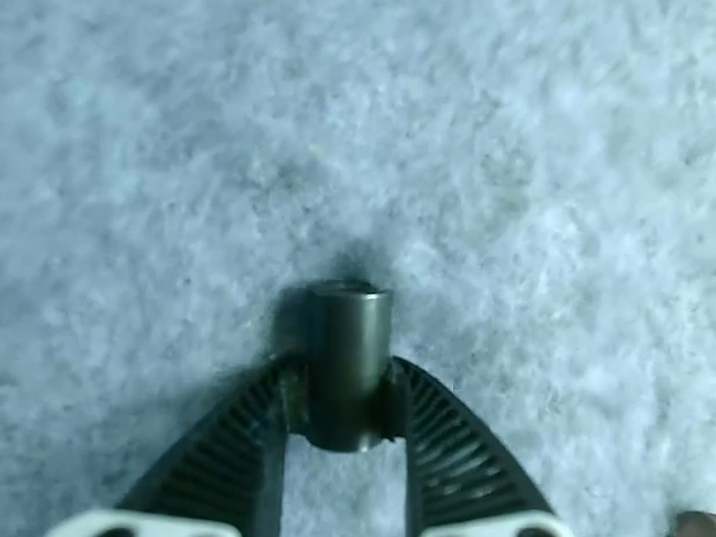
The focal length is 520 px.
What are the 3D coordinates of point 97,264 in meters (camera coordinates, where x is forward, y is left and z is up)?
(0.106, 0.052, 0.001)

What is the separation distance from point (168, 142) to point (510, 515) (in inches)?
3.75

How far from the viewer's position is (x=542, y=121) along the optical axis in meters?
0.139

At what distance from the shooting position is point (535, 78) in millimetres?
139

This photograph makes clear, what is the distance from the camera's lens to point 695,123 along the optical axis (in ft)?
0.512

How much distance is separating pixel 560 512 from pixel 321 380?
8.2 centimetres

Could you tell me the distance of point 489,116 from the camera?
0.134m

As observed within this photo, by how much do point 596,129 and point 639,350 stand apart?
0.212 ft

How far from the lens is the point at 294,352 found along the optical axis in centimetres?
11.8

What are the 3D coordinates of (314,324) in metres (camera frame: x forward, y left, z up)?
(0.110, 0.009, -0.012)

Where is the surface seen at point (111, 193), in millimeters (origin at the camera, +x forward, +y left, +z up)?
(107, 50, 15)

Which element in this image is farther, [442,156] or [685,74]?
[685,74]

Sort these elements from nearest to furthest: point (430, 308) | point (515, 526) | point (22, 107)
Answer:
point (515, 526)
point (22, 107)
point (430, 308)

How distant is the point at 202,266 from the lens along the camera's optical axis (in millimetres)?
112

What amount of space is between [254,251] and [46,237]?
1.56 inches

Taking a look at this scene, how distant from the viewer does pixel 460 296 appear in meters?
0.131

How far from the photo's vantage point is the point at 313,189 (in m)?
0.120

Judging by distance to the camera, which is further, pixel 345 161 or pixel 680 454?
pixel 680 454

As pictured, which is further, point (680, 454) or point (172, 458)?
point (680, 454)

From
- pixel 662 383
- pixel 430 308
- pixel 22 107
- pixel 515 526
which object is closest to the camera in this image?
pixel 515 526

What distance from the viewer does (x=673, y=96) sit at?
6.04 inches

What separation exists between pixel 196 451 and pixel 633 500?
0.414ft

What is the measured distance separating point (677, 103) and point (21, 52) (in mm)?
169
